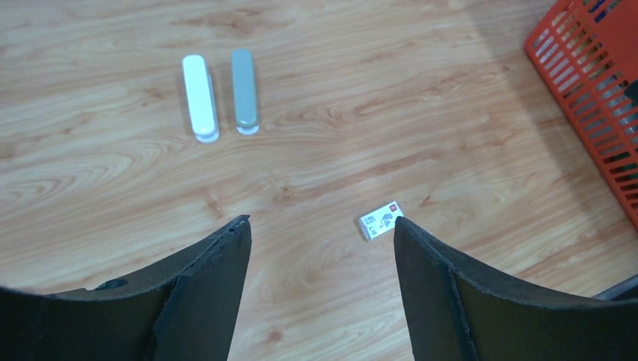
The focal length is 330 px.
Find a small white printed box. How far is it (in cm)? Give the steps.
Location: (378, 221)
Edges: (361, 230), (401, 210)
Apparent size = sqrt((401 - 361)^2 + (230 - 210)^2) = 45 px
Real size ≈ 5.9 cm
Distance = focal length * real size / apparent size = 330 * 5.9 / 45 = 43.3 cm
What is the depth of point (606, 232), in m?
0.483
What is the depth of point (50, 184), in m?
0.384
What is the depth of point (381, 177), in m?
0.453
